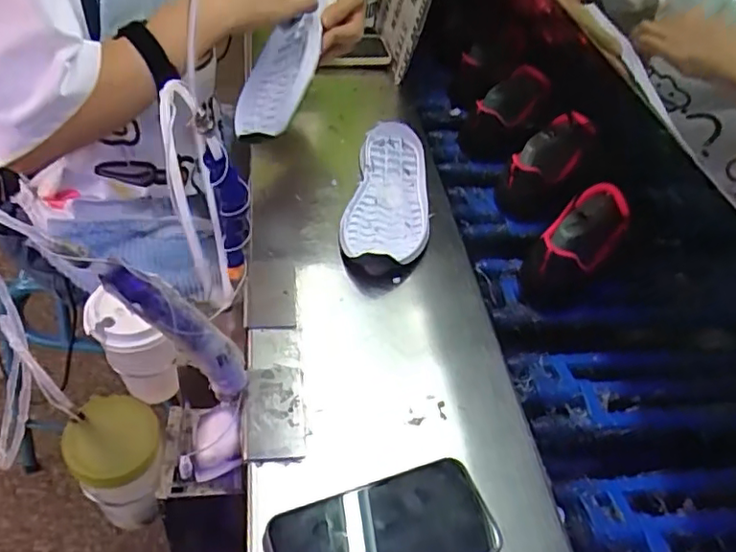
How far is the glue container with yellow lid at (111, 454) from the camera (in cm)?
53.4
